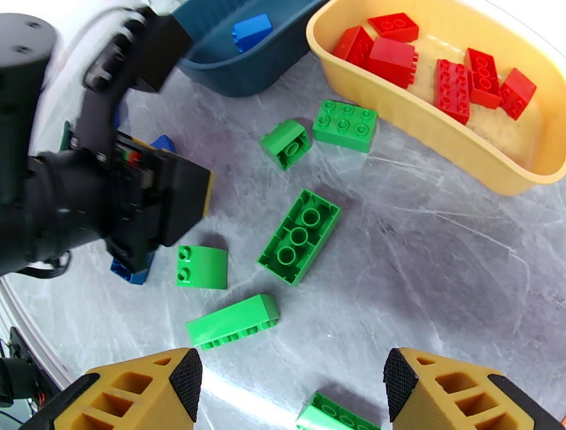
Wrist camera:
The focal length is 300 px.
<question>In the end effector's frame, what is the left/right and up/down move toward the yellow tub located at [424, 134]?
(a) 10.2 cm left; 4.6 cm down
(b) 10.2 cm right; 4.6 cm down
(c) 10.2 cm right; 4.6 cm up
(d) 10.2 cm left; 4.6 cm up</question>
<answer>c</answer>
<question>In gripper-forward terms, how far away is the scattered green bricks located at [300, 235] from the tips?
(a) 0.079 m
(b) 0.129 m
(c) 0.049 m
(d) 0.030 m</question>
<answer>b</answer>
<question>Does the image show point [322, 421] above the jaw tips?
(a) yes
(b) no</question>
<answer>b</answer>
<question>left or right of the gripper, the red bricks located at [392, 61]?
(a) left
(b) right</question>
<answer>b</answer>
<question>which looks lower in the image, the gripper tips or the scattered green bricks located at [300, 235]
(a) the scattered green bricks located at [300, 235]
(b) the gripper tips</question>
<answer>b</answer>
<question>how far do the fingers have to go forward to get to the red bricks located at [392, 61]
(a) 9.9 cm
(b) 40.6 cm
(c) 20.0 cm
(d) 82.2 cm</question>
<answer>c</answer>
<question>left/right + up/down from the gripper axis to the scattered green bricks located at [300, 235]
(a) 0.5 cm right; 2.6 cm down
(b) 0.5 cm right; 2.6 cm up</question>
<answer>a</answer>
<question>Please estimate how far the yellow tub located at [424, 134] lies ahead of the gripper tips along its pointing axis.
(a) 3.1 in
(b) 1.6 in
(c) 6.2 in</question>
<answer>c</answer>
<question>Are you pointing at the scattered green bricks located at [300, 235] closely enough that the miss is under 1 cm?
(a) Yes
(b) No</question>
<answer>b</answer>
